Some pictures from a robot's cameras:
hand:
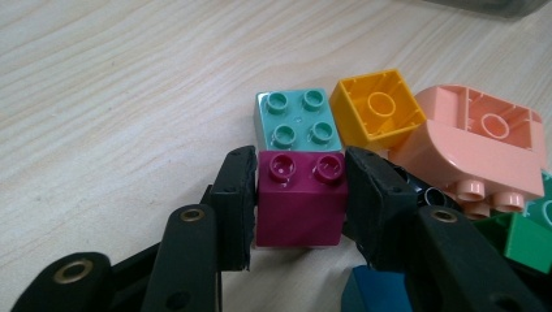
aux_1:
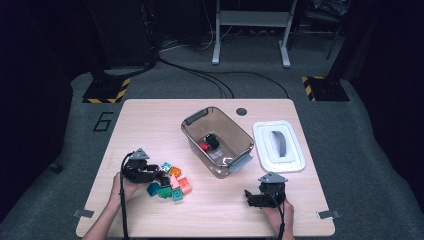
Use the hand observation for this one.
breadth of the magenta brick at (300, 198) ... 26 mm
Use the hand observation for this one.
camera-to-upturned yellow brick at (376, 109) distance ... 130 mm
